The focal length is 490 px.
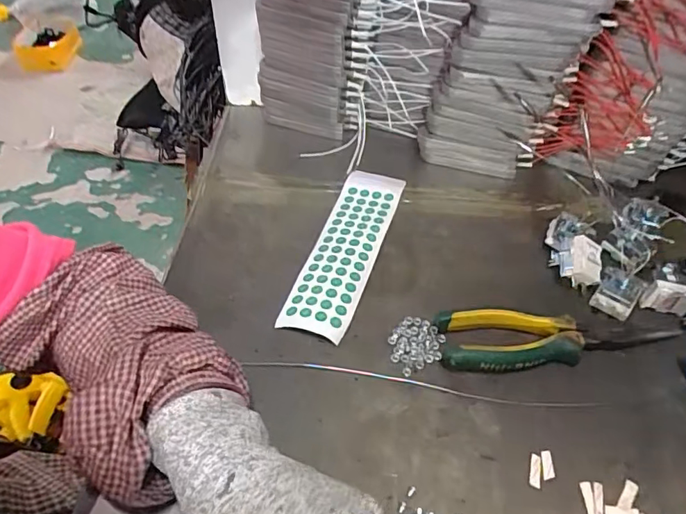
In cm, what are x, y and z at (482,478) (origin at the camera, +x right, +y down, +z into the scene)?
(9.3, 14.7, 32.3)

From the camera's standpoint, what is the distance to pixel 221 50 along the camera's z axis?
0.587m

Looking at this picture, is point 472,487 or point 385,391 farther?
point 385,391

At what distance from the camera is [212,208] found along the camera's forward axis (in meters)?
0.499

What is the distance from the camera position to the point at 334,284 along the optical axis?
16.45 inches

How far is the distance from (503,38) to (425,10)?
0.271ft

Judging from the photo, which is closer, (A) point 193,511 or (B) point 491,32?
(A) point 193,511

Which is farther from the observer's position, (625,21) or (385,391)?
(625,21)

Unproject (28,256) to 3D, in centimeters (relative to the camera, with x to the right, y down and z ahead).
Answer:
(-21.5, 0.0, 33.4)

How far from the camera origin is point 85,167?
1803 mm

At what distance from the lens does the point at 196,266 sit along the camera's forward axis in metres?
0.443

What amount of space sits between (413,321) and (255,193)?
0.719ft

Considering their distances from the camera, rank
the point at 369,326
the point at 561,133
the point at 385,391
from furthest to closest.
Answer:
the point at 561,133 → the point at 369,326 → the point at 385,391

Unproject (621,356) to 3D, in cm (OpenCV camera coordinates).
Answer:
(22.1, 7.9, 38.6)

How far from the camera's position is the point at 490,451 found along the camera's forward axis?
1.098 ft

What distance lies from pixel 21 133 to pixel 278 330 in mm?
2085

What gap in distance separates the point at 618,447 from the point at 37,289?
40.9 centimetres

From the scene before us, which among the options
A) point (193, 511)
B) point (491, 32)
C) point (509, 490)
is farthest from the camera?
point (491, 32)

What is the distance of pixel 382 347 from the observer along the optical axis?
0.386 m

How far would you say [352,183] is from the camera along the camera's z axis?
522mm

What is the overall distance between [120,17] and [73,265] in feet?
3.119

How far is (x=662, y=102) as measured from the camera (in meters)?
0.478

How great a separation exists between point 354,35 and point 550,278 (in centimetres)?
31.9
